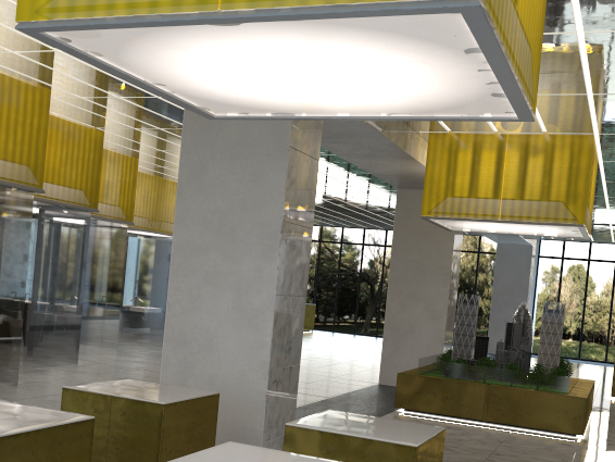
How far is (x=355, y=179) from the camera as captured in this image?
97.5ft

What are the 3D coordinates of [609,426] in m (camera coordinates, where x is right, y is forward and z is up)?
(6.57, 22.08, -4.40)

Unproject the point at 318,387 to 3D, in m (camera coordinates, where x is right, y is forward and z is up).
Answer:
(0.24, 23.44, -3.91)

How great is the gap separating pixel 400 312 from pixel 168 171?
964cm

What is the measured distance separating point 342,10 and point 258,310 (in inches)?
295

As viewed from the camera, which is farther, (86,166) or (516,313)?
(516,313)

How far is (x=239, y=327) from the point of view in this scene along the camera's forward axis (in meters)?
12.7

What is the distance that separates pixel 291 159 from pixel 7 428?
662 centimetres

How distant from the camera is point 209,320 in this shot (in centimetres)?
1285

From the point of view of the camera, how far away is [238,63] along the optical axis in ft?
23.3

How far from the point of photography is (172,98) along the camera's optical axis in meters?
8.51

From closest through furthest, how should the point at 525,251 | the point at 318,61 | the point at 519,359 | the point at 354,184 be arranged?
the point at 318,61
the point at 519,359
the point at 354,184
the point at 525,251

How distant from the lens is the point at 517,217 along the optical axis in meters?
19.6

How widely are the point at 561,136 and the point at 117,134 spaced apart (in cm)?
1035

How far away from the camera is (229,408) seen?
1266cm

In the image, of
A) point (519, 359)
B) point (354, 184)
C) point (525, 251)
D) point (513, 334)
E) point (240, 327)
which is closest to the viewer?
point (240, 327)

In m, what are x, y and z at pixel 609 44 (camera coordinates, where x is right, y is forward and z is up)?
(3.69, 12.77, 2.31)

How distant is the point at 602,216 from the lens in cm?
3578

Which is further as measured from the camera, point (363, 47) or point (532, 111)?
point (532, 111)

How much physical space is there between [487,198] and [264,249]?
8232mm

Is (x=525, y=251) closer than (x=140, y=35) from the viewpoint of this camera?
No

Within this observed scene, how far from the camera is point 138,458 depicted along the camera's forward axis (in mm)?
9657

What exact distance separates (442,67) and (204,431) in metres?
5.55
